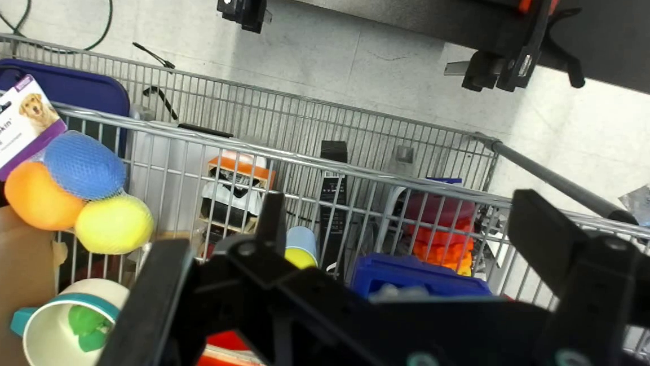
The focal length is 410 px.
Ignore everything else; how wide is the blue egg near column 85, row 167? 0.058 m
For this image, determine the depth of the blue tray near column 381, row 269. 0.423 m
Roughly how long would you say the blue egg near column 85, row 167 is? 0.082 m
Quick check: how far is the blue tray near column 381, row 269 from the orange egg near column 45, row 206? 0.357 m
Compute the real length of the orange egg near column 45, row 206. 0.083 m
